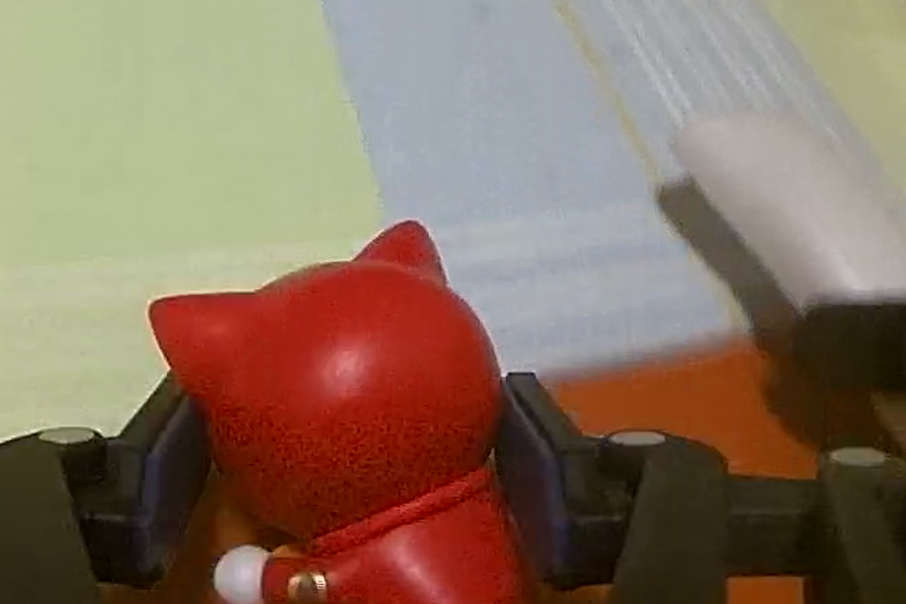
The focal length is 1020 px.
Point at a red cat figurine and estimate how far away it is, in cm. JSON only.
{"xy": [350, 397], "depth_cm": 12.8}
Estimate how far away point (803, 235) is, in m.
0.193
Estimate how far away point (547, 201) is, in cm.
23.2
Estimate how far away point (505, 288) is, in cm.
21.2
